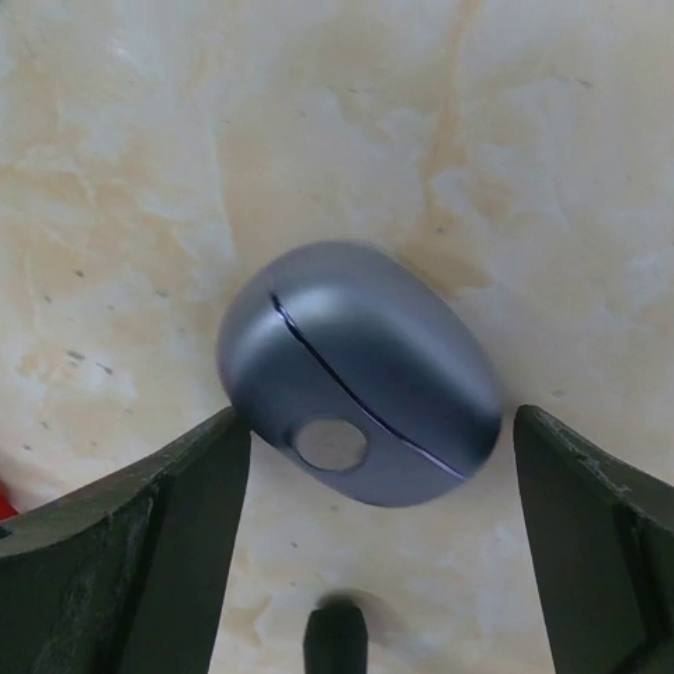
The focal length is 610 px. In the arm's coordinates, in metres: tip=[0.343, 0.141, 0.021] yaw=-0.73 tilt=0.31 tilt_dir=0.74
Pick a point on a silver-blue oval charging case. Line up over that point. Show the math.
Silver-blue oval charging case: at (360, 382)
Going straight down, the gripper lands at: (380, 424)
Error right in the picture ≈ -0.004 m
Error up in the picture ≈ 0.029 m
Picture right, in the arm's axes = (cos(yaw), sin(yaw)) = (cos(-0.73), sin(-0.73)) = (0.745, -0.667)
Picture up, in the arm's axes = (-sin(yaw), cos(yaw)) = (0.667, 0.745)
Move = error right × picture right + error up × picture up = -0.004 × (0.745, -0.667) + 0.029 × (0.667, 0.745) = (0.016, 0.024) m
New position = tip + move = (0.343, 0.141) + (0.016, 0.024) = (0.359, 0.165) m
Distance to move = √(0.016² + 0.024²) = 0.029 m
Lined up already (within 0.02 m)? 0.029 ≥ 0.02, so no
